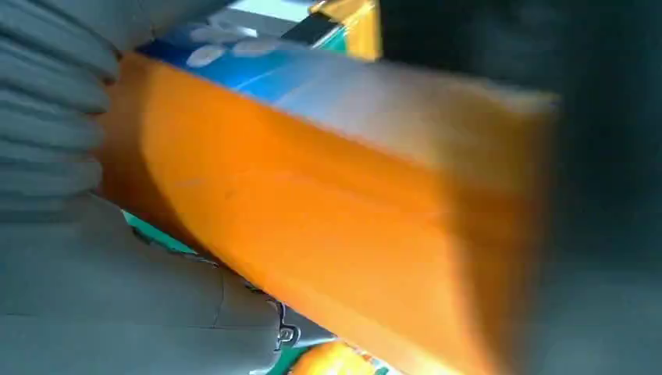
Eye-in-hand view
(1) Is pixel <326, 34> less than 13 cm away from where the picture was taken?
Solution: no
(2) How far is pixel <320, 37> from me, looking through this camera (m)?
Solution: 0.233
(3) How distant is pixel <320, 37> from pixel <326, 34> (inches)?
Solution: 0.2
